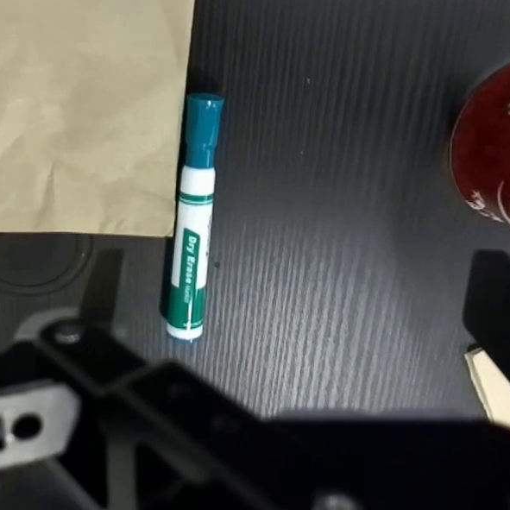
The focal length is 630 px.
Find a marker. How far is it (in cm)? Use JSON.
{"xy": [203, 103], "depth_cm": 29.7}
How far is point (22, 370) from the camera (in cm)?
11.3
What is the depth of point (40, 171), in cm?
31.9
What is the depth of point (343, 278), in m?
0.356
